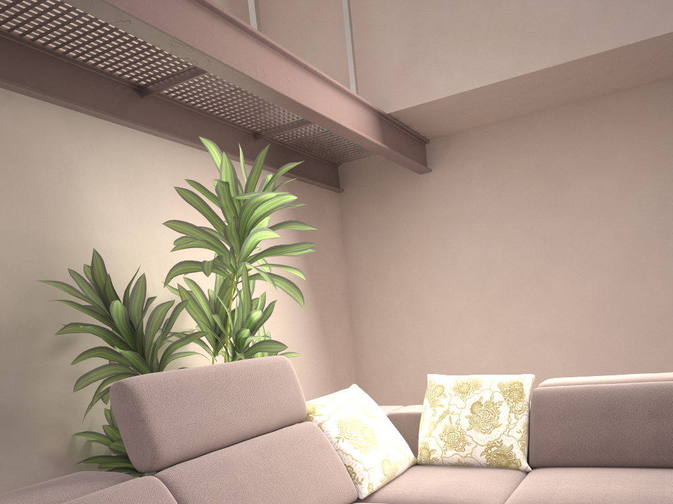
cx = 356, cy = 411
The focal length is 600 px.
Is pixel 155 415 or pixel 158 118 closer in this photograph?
pixel 155 415

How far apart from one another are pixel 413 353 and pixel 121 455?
96.2 inches

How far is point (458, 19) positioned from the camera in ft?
10.5

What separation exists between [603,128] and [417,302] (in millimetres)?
1562

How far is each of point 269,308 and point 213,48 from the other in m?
0.96

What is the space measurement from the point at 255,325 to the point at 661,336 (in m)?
2.60

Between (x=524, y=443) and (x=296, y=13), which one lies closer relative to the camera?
(x=524, y=443)

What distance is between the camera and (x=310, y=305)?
4.05 metres

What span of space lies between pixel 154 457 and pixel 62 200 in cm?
144

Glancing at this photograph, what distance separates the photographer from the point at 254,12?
242 centimetres

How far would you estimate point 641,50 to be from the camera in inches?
116

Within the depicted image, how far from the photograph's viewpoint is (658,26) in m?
2.80

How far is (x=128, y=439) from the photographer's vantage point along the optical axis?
1.60 metres

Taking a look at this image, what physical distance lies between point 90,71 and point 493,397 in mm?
2203

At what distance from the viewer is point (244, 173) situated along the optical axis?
8.23ft

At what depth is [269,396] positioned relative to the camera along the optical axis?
80.9 inches

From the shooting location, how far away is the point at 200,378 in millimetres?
1800

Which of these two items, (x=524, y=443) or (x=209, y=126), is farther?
(x=209, y=126)

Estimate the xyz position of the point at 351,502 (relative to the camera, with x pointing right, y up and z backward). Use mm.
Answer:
(-20, -334, -2175)

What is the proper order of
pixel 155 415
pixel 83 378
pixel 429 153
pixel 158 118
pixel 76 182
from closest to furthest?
pixel 155 415
pixel 83 378
pixel 76 182
pixel 158 118
pixel 429 153

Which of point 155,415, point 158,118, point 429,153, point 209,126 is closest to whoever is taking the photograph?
point 155,415

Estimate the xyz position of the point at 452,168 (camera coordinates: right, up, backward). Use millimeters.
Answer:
(646, 1635, -4019)

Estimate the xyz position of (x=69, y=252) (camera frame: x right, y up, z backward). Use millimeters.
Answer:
(-1176, 650, -2437)
